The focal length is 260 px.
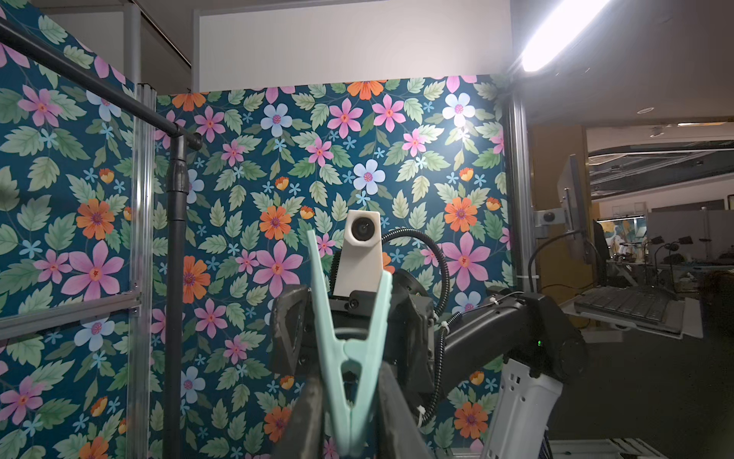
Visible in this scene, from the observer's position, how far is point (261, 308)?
27.37 inches

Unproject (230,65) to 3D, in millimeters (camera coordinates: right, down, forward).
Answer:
(-373, -470, 775)

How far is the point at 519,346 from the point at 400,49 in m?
0.769

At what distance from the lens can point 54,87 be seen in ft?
1.639

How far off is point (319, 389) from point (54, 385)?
30.31 inches

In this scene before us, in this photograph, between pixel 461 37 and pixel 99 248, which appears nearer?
pixel 99 248

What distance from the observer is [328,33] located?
768mm

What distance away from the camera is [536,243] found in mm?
678

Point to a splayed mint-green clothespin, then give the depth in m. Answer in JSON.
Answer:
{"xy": [349, 357], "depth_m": 0.084}

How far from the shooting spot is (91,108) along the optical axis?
0.571 m

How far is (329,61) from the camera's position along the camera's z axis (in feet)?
2.503

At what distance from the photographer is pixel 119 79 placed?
2.142 ft

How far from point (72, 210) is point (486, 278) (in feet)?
3.172

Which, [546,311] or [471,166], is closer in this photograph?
[546,311]

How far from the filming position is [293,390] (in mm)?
687

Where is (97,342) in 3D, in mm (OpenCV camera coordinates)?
(-594, 239, 592)

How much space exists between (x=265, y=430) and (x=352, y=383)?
2.570 ft

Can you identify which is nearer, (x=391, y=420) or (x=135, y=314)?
(x=391, y=420)
